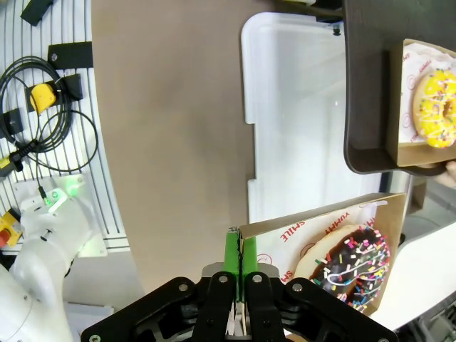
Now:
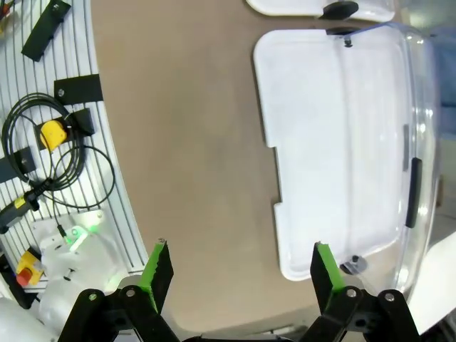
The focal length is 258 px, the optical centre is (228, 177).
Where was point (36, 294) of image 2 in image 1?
[15, 257]
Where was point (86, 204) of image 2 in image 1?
[68, 168]
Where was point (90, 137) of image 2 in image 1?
[78, 102]
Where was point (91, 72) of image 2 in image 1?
[85, 39]
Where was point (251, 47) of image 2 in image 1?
[240, 26]
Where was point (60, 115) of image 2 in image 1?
[51, 78]
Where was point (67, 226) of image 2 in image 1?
[48, 189]
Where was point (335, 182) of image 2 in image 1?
[311, 165]
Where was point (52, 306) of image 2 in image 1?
[26, 265]
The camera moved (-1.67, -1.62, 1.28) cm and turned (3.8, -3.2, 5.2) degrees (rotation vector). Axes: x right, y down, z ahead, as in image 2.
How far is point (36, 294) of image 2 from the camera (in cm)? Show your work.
Match in image 1: (15, 257)
Lens distortion: too large to triangulate
Depth by eye ≈ 58.9 cm
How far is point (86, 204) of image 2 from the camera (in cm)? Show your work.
Match in image 1: (68, 168)
Lens distortion: too large to triangulate
Depth by eye ≈ 54.6 cm
